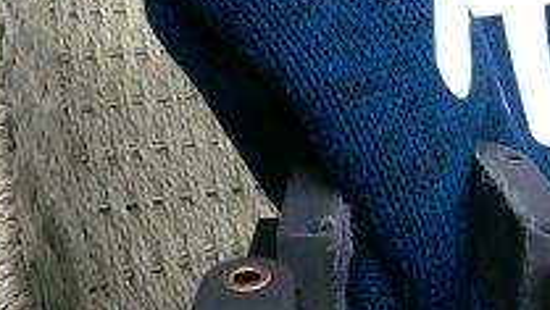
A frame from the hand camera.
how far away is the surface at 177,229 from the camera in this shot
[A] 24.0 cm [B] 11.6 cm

[A]

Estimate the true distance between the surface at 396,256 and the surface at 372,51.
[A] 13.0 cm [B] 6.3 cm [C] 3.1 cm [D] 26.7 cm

[C]

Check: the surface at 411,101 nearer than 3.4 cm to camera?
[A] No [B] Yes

[A]

